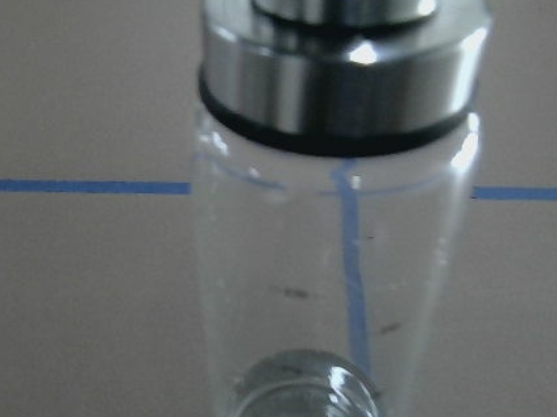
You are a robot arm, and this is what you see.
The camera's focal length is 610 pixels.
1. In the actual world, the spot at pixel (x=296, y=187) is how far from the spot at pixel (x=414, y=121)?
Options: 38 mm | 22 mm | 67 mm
38 mm
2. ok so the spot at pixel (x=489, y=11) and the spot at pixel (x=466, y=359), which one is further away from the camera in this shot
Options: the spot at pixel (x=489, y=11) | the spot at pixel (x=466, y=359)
the spot at pixel (x=489, y=11)
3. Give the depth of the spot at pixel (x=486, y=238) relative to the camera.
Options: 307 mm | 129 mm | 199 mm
307 mm
